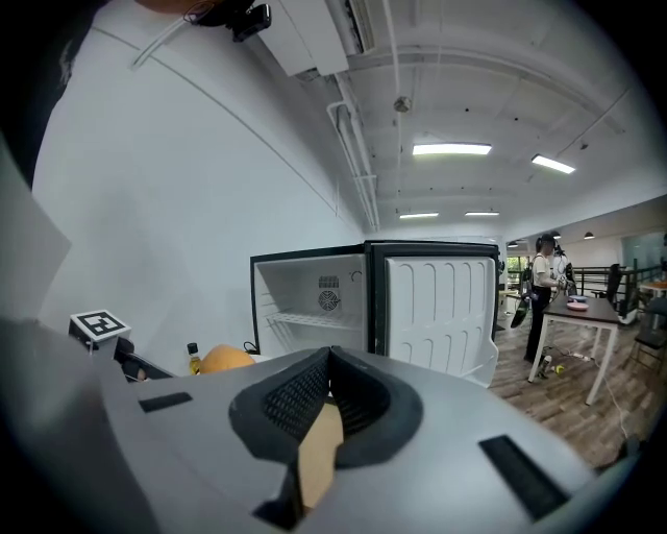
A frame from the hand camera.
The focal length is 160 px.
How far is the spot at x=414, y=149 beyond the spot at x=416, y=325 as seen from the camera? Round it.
53 in

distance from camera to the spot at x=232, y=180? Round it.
27 in

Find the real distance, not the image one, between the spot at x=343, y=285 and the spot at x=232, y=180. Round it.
31 in

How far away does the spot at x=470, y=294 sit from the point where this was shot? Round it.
13 in

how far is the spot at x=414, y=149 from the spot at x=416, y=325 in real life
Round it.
92 in

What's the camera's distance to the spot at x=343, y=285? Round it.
23 in

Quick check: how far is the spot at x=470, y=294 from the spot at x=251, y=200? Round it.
42 in

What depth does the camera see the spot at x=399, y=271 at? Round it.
13 in

